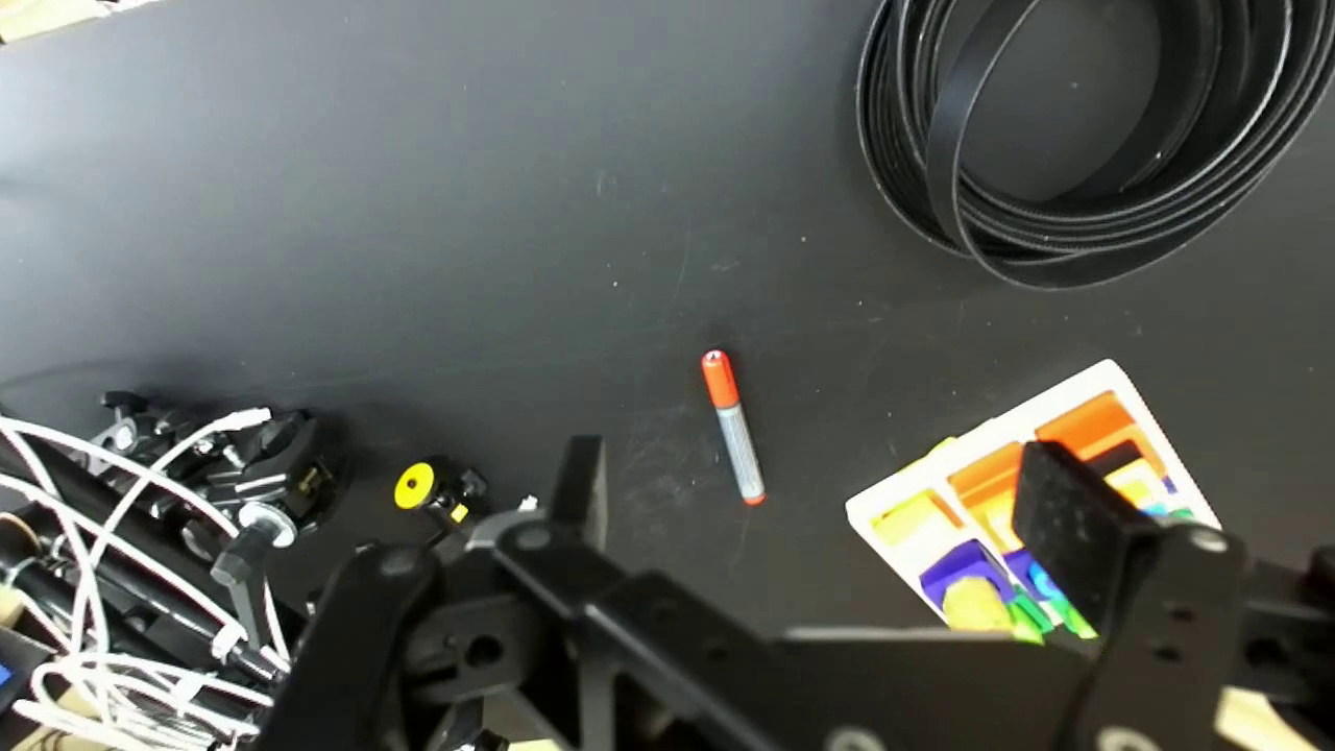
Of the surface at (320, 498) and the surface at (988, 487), the surface at (320, 498) is higher.
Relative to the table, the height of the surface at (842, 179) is 0 cm.
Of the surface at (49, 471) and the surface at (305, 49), the surface at (49, 471) is higher.
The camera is 45 cm above the table.
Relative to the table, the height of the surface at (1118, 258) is 6 cm.
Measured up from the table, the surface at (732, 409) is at 2 cm.
